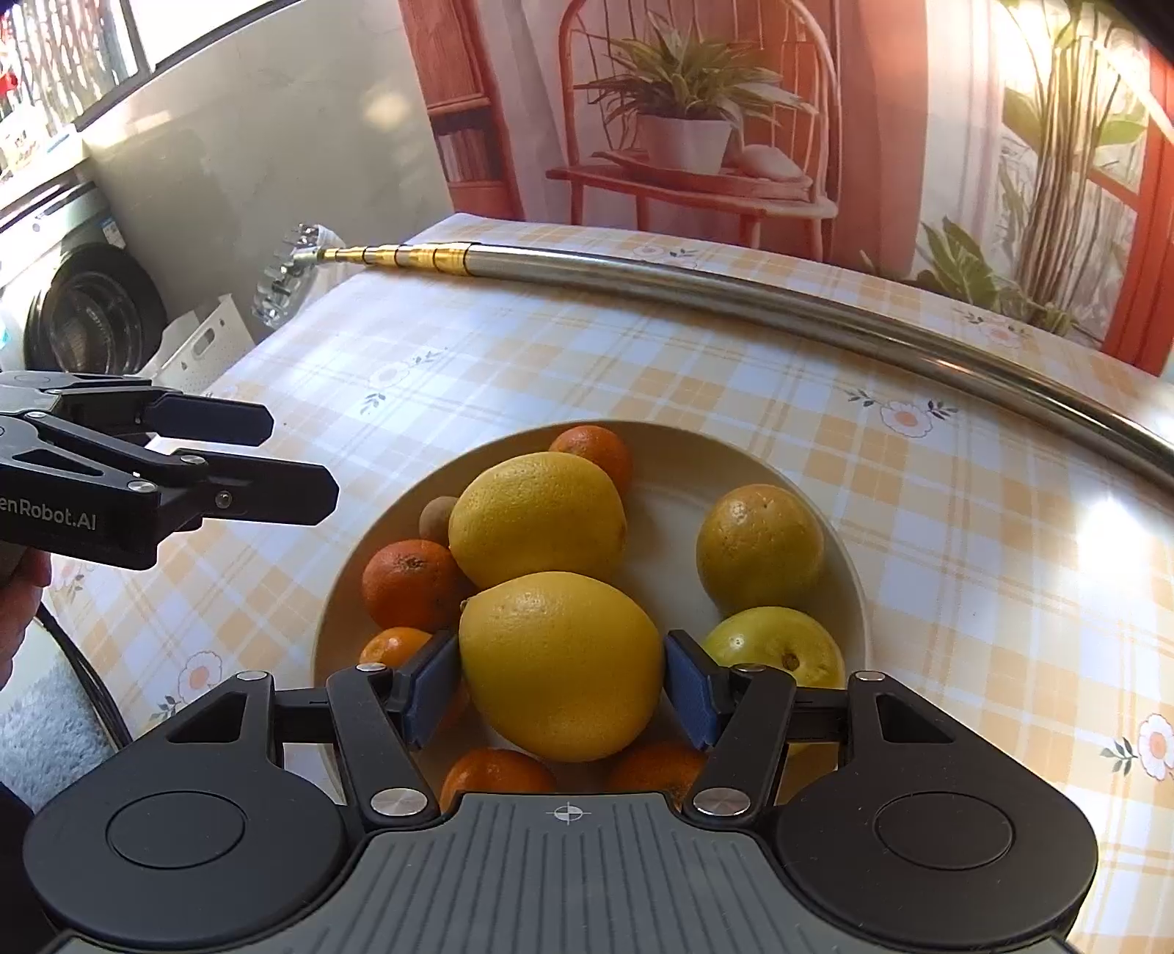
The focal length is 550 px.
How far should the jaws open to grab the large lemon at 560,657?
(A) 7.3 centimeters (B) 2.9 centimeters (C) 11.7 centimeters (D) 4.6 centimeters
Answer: (D) 4.6 centimeters
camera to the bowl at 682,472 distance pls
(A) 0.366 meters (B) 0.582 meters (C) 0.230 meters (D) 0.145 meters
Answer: (C) 0.230 meters
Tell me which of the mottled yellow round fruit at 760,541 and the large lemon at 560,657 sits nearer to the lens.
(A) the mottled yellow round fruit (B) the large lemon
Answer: (B) the large lemon
